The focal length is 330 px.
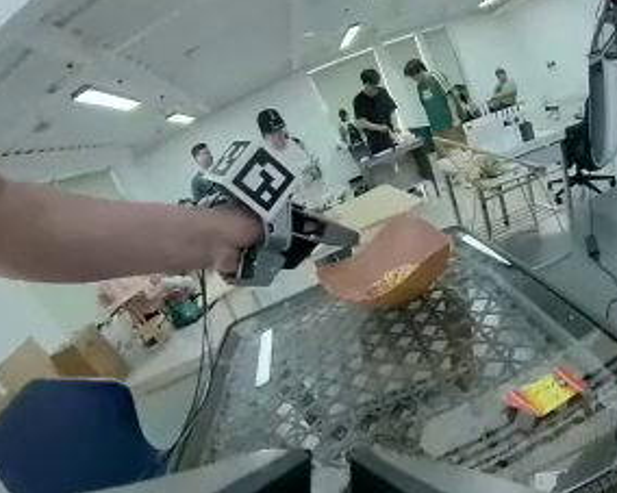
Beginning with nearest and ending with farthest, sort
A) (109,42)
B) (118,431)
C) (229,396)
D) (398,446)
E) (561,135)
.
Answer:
(398,446)
(229,396)
(118,431)
(561,135)
(109,42)

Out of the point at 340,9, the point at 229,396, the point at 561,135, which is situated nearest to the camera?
the point at 229,396

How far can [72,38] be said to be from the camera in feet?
7.167

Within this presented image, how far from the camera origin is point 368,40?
5.466m

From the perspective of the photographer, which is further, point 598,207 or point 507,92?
point 507,92

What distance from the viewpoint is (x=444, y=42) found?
5418 mm

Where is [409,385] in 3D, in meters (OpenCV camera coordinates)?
(0.131, 0.179, 0.387)

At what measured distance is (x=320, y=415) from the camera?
414mm

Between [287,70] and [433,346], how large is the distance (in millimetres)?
5975

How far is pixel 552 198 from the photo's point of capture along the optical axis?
8.334ft

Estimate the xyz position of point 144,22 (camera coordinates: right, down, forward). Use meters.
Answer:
(-1.518, -2.095, 2.674)

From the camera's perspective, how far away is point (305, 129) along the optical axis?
5.669 meters

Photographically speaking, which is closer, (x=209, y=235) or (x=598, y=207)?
(x=209, y=235)

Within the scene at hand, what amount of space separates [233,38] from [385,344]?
15.417 ft

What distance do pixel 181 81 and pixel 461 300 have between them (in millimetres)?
5281

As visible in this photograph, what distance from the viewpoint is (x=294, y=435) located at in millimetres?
400

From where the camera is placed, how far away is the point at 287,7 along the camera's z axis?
3.807m

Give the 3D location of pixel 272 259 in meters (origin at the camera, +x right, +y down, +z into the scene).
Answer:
(-0.043, 0.015, 0.397)

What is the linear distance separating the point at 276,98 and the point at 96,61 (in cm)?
342.5

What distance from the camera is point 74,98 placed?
8.547 feet

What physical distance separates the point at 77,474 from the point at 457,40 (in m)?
7.294

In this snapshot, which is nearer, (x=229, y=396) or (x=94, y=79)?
(x=229, y=396)

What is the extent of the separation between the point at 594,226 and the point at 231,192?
6.933 ft
